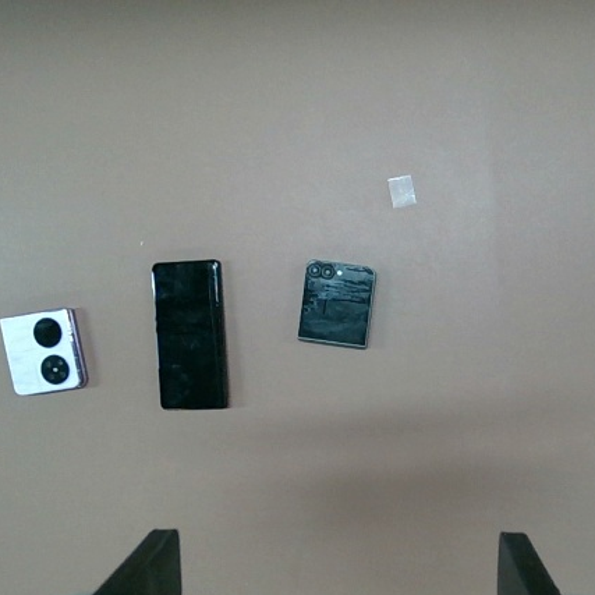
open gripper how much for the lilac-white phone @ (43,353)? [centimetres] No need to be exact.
8 centimetres
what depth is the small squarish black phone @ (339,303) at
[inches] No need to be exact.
22 inches
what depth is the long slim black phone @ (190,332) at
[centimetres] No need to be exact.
57 centimetres
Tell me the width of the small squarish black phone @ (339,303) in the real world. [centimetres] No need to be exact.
7 centimetres
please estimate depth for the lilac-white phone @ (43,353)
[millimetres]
569 millimetres
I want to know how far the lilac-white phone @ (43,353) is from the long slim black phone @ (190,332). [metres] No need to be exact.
0.16 metres
